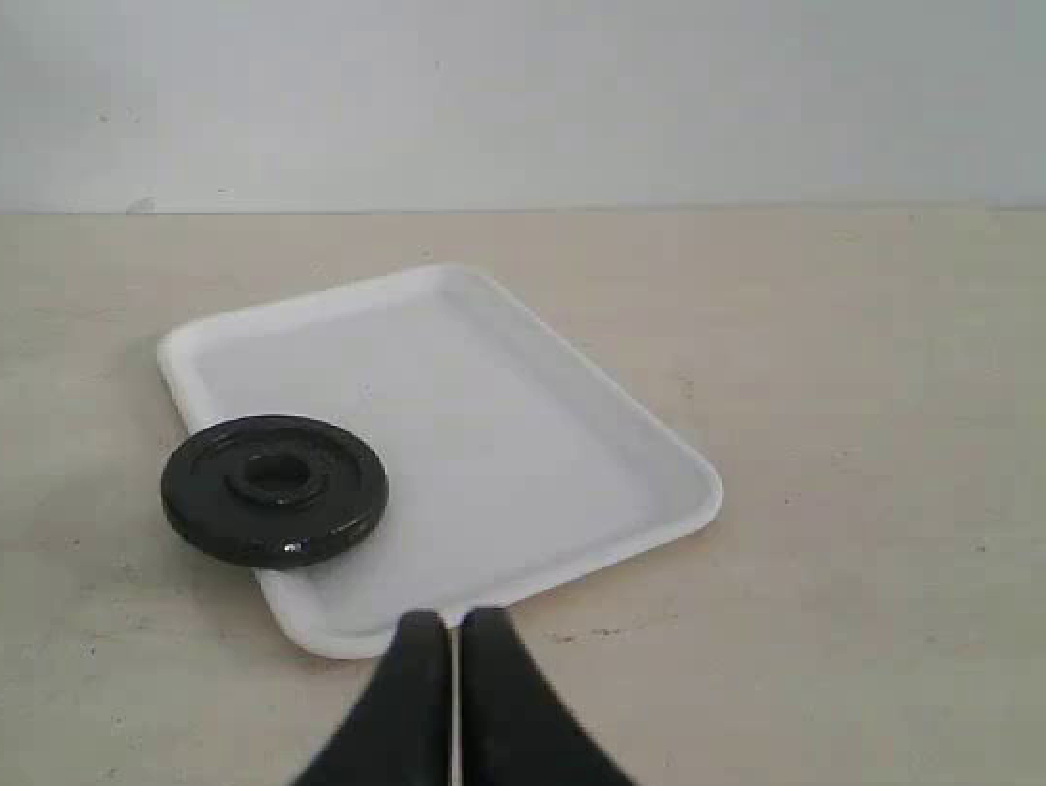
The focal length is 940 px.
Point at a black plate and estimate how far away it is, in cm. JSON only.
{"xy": [315, 514], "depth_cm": 37.8}
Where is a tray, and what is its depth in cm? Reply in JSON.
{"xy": [502, 411], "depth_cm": 47.2}
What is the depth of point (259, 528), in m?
0.366
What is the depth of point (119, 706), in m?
0.329
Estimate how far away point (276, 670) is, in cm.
34.1
